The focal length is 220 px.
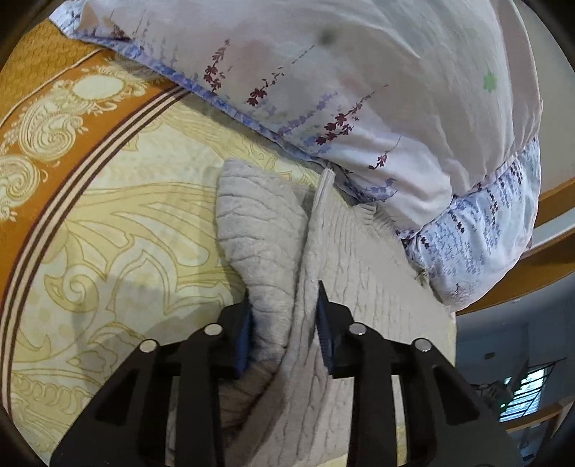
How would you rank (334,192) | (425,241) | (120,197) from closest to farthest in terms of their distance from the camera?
(120,197) < (334,192) < (425,241)

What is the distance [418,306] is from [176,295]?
29.9 centimetres

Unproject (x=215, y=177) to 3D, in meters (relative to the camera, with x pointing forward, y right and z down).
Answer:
(0.137, -0.047, -0.037)

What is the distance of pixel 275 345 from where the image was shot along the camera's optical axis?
0.311 ft

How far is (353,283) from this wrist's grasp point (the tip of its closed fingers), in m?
0.06

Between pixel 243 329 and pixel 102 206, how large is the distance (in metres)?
0.09

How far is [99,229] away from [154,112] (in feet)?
0.30

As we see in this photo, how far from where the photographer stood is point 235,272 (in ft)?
0.41

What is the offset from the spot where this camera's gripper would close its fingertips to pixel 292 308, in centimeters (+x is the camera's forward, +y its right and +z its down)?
(-2.3, 0.3, 0.3)

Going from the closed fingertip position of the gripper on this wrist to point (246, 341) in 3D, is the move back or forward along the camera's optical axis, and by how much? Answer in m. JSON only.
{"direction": "back", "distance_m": 0.047}

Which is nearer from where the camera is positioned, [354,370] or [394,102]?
[354,370]

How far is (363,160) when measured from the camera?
0.586 feet

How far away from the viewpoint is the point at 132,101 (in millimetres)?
106

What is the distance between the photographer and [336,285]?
15.0cm

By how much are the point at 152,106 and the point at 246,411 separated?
0.20 meters

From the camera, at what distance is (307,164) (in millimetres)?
196

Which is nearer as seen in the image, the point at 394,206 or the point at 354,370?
the point at 354,370

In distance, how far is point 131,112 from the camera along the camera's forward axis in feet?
0.34

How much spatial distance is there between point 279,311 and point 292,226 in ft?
0.18

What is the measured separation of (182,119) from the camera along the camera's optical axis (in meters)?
0.13

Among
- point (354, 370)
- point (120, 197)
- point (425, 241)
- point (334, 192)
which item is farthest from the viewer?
point (425, 241)

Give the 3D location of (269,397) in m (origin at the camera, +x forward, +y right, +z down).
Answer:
(0.086, -0.008, 0.080)

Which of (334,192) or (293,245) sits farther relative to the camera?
(334,192)

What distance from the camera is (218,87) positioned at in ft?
0.44

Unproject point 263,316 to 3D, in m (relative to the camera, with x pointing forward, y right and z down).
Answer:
(0.101, -0.011, 0.040)

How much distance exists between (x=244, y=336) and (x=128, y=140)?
0.426 feet

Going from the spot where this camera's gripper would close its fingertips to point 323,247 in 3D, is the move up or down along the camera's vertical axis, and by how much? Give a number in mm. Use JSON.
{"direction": "up", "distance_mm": 25}
